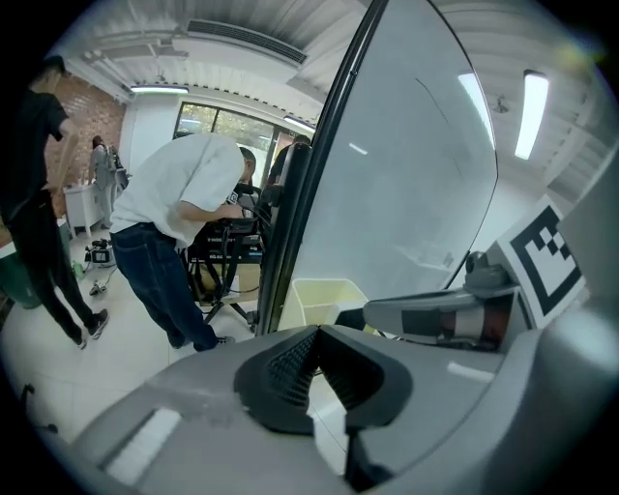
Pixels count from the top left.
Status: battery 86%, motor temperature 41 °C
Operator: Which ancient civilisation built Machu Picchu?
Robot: The Inca
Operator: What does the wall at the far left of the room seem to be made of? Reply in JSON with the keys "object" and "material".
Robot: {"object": "wall at the far left", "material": "brick"}
Operator: Is the point at 364,244 in excess of 40 centimeters from the lens? (Y/N)
Robot: N
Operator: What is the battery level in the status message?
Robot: The battery level is 86%.
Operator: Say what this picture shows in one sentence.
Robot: A fisheye view past a dark gripper shows a bright room where a person in a white T-shirt bends over some equipment beside a large whitish panel.
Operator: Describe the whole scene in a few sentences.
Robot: This is a wide fisheye view of an indoor workspace with a pale floor, ceiling lights and windows at the back. Several people are in the room, including one in dark clothes on the left and one in a white top leaning over some equipment. A dark gripper is in the foreground, with a large whitish panel, a pale yellow bin and a black-and-white square marker nearby.
Operator: how about the box located at 324,294, is it farther than 31 centimeters from the camera
(Y/N)
Robot: N
